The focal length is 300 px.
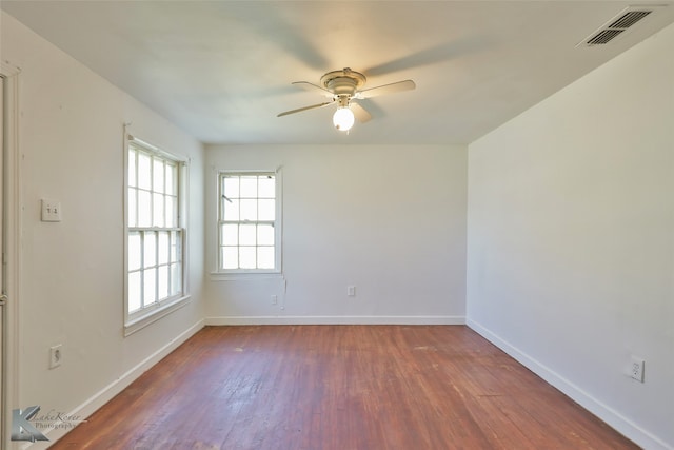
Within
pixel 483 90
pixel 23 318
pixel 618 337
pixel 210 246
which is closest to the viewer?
pixel 23 318

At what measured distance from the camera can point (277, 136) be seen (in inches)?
143

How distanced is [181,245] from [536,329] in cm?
371

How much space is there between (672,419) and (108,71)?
13.3 feet

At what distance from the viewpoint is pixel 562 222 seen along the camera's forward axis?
2414 millimetres

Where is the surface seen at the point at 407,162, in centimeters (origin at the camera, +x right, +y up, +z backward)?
(94, 83, -407)

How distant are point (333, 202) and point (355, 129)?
1.06 metres

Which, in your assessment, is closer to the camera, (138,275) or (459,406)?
(459,406)

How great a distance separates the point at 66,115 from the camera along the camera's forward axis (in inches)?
75.6

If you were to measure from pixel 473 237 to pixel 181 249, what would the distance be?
11.7 ft

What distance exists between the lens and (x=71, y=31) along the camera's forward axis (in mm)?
1672

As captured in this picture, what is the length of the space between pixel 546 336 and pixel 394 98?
7.86 ft

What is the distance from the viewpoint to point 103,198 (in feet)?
7.35

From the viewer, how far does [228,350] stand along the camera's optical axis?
3.20 m

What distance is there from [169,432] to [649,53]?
369 centimetres

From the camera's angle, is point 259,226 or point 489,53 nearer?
point 489,53

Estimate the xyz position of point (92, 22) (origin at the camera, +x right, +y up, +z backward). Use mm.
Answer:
(-1291, 1066, -1600)

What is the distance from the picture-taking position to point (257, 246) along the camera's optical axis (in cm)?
409

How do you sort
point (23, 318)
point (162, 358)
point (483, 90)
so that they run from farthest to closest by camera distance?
point (162, 358)
point (483, 90)
point (23, 318)

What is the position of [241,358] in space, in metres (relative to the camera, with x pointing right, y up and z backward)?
(-0.94, -1.32, -3.00)

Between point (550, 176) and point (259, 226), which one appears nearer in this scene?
point (550, 176)

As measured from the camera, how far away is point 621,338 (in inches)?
75.9

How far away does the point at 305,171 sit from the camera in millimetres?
4039
